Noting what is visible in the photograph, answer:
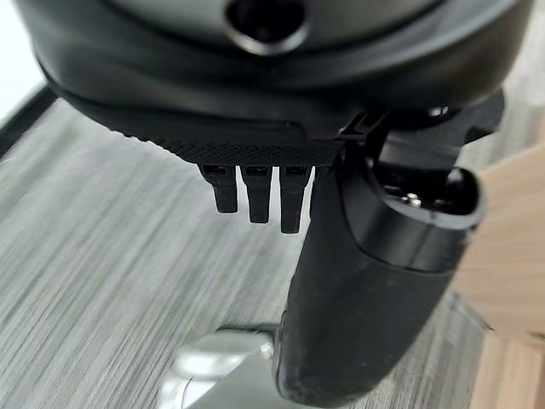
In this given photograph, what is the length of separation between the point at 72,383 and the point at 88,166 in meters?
0.436

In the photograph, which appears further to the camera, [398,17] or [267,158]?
[267,158]

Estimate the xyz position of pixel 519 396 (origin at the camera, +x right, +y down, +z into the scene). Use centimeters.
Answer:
(53.5, 41.6, 58.3)

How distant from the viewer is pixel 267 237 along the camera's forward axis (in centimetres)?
62.1

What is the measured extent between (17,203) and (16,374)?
0.330 metres

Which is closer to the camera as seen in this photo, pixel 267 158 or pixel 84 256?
pixel 267 158

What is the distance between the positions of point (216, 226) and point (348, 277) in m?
0.570

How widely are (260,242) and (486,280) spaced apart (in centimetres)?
51.9

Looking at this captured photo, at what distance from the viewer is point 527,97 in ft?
3.059

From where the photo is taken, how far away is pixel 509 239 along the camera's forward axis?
46.6 cm

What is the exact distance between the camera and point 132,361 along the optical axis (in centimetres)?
50.8

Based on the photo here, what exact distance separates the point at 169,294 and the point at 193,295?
0.048 m

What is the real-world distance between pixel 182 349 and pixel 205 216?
0.280m

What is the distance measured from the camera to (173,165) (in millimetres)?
619

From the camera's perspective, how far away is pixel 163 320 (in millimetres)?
536

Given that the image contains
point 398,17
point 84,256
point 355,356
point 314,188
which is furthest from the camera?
point 84,256

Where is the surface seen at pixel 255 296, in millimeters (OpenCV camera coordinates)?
(-67, 183, 582)

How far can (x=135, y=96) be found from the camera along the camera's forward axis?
0.170 feet

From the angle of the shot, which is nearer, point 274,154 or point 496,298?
point 274,154

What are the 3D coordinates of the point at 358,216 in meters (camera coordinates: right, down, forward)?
(0.016, 0.000, 0.055)

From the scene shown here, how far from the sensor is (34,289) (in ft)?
1.653

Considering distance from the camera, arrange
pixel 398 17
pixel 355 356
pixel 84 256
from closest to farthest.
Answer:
pixel 398 17
pixel 355 356
pixel 84 256

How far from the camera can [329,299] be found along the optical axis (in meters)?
0.067
